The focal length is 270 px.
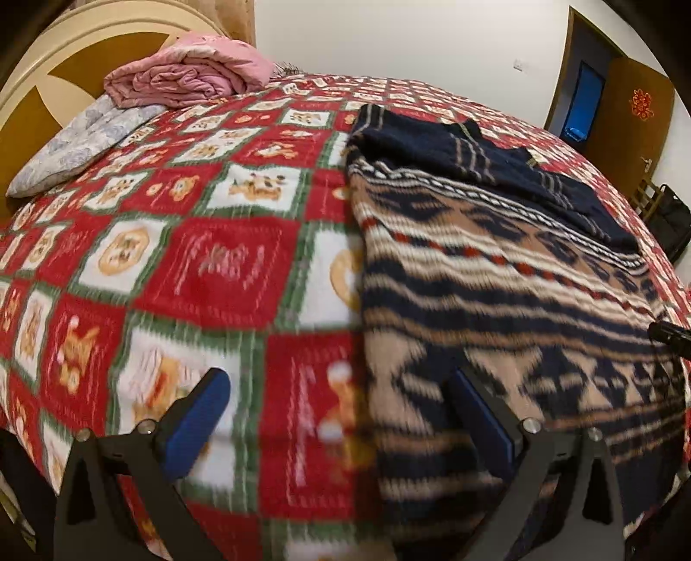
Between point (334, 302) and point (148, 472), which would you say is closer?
point (148, 472)

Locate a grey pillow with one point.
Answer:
[78, 147]

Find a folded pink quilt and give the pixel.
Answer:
[190, 74]

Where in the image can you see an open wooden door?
[626, 112]

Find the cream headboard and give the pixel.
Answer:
(39, 82)

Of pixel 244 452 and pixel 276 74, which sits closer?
pixel 244 452

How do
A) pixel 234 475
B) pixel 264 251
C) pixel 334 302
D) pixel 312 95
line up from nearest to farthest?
pixel 234 475
pixel 334 302
pixel 264 251
pixel 312 95

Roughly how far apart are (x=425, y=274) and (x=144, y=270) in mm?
180

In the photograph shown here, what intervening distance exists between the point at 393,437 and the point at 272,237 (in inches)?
5.39

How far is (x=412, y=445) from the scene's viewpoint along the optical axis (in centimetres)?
8.3

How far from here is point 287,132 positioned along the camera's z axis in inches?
12.51

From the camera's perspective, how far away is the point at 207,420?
0.083 meters

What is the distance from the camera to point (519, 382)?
0.336 ft

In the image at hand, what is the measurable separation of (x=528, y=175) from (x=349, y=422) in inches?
14.95

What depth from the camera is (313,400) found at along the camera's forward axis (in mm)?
108

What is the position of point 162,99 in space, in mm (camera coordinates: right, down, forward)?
(-485, -539, 456)

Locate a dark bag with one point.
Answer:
[667, 220]

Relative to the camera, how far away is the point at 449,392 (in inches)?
3.84

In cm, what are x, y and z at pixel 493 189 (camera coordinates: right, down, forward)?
(16.9, -11.3, 23.3)

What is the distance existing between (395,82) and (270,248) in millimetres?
1204

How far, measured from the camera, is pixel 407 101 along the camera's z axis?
55.7 cm

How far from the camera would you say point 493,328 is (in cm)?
12.0
